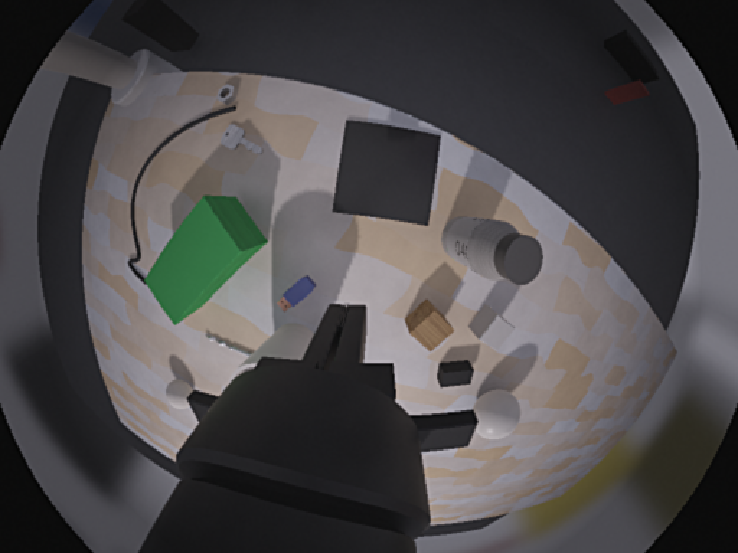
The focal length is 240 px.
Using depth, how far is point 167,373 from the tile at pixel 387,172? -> 415 mm
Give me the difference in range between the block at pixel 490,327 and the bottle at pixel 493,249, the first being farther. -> 77 mm
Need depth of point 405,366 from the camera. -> 257 mm
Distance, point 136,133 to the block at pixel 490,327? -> 489 mm
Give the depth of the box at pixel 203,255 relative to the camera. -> 164 mm
